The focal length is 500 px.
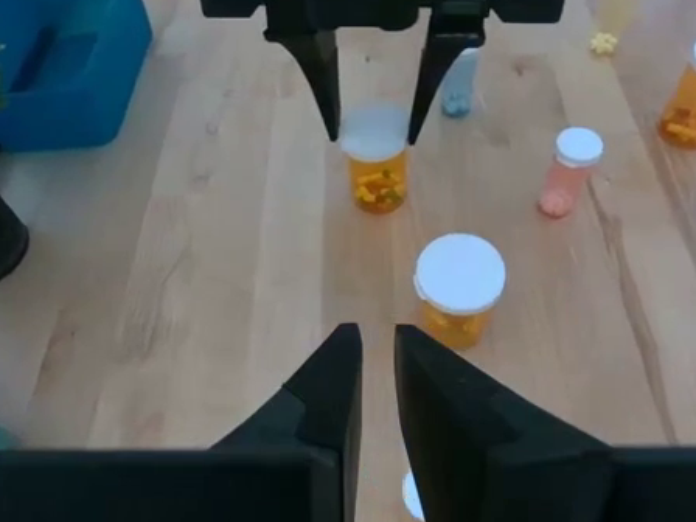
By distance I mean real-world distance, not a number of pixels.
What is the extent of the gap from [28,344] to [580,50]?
1.593 feet

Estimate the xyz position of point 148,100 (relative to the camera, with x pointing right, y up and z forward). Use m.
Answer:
(-0.183, 0.148, 0.455)

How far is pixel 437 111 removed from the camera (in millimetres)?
409

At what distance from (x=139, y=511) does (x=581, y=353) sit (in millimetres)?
303

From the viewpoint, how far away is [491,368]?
29.7 cm

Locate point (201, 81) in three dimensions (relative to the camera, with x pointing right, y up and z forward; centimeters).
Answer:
(-13.6, 16.6, 46.2)

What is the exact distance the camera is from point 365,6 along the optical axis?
0.213 metres

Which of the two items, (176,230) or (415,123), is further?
(176,230)

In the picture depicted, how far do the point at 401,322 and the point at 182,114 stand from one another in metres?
0.275

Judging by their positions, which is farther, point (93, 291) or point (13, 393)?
point (93, 291)

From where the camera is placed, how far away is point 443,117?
40.5 centimetres

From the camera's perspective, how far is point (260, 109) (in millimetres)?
433

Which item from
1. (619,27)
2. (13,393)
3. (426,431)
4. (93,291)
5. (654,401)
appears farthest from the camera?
(619,27)

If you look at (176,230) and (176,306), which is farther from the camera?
(176,230)

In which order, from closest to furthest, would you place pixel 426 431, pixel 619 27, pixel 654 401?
pixel 426 431, pixel 654 401, pixel 619 27

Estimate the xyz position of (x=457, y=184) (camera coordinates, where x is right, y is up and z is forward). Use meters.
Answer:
(0.080, 0.056, 0.369)

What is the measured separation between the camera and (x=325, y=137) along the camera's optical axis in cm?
40.7

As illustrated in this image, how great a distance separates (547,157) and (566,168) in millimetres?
75

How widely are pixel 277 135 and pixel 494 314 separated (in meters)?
0.225

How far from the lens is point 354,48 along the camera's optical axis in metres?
0.462

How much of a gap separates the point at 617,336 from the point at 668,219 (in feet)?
0.316

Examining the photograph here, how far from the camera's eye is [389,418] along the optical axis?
28.8 cm

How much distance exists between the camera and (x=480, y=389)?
0.247 feet
